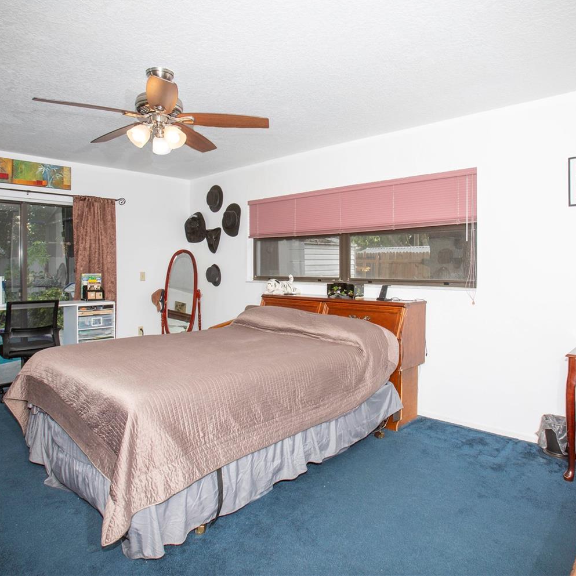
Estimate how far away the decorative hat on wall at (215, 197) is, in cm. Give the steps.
Opposite edges: (214, 184), (214, 212)
True size ≈ 36.1 cm
Size in pixels = 212 − 184 = 28 px
Focal length ≈ 420 px
Depth = focal length × true size ÷ size in pixels = 420 × 36.1 ÷ 28 = 541.5 cm
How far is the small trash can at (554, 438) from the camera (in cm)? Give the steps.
Opposite edges: (552, 414), (552, 456)
True size ≈ 28.7 cm
Size in pixels = 456 − 414 = 42 px
Depth = focal length × true size ÷ size in pixels = 420 × 28.7 ÷ 42 = 287.0 cm
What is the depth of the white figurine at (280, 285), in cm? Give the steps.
Opposite edges: (264, 292), (300, 292)
True size ≈ 36.9 cm
Size in pixels = 300 − 264 = 36 px
Depth = focal length × true size ÷ size in pixels = 420 × 36.9 ÷ 36 = 430.5 cm
